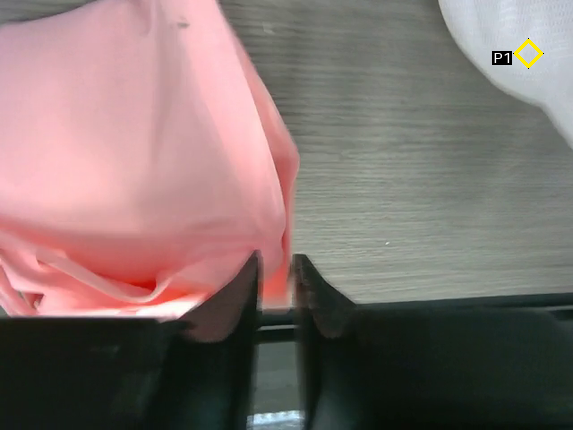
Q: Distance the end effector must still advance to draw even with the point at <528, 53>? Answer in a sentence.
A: The point at <528, 53> is 4.7 centimetres ahead.
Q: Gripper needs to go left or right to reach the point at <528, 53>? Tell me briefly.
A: Right, that's it.
